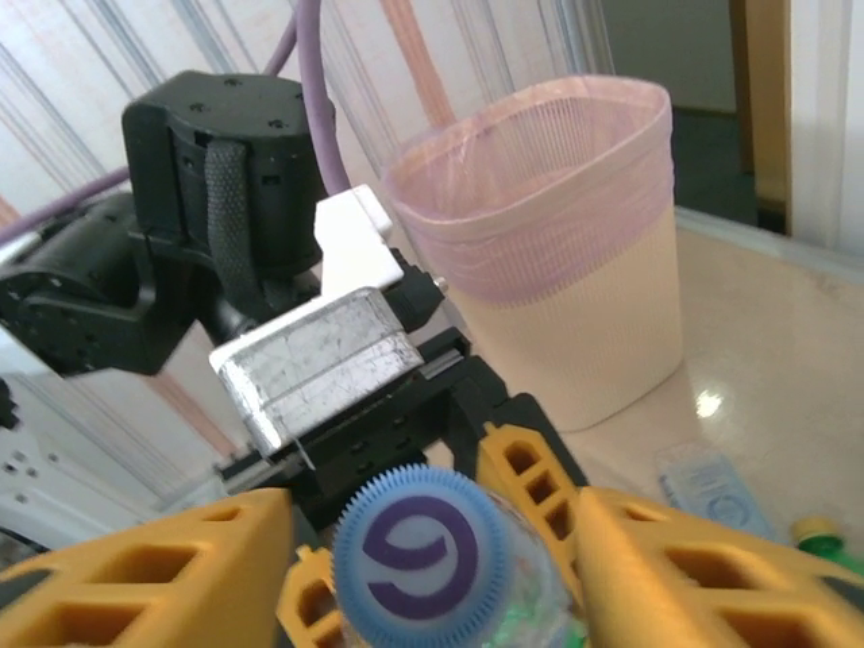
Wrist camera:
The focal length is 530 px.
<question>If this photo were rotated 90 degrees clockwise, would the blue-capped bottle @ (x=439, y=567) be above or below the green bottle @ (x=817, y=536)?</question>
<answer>above</answer>
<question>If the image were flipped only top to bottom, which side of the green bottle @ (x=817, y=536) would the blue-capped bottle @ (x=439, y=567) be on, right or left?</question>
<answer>left</answer>
